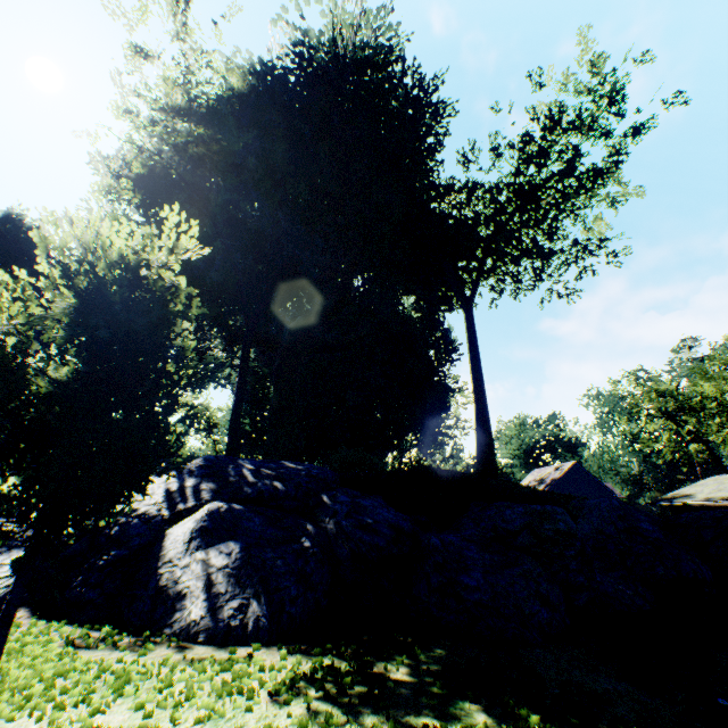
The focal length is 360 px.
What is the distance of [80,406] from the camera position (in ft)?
11.7

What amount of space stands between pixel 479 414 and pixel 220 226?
18.8 metres

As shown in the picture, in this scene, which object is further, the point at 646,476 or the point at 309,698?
the point at 646,476

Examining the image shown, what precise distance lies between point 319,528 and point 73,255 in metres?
6.01

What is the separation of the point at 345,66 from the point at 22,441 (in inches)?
787

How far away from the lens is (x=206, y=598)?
5430 millimetres

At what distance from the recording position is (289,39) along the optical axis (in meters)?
17.2

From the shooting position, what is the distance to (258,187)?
20.7 m

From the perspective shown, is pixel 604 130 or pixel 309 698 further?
pixel 604 130

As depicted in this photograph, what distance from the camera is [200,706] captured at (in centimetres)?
334

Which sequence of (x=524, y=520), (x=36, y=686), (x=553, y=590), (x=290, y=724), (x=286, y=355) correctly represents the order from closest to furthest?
1. (x=290, y=724)
2. (x=36, y=686)
3. (x=553, y=590)
4. (x=524, y=520)
5. (x=286, y=355)

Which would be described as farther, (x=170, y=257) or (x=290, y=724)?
(x=170, y=257)

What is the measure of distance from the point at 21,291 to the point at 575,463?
202 feet

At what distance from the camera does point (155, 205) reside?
65.8ft

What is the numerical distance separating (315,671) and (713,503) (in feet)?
105

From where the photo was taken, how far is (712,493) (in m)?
24.9

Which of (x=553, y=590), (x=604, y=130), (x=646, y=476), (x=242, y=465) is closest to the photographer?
(x=553, y=590)

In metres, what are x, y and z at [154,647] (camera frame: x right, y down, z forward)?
(-2.70, 3.65, 4.69)

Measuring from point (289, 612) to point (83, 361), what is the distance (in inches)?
187

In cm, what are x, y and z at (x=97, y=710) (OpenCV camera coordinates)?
(-234, 304, 320)

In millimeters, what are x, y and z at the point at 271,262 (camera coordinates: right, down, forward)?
(-5504, -6044, 21609)

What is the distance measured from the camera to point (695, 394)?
74250 mm

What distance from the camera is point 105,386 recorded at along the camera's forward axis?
4359 millimetres
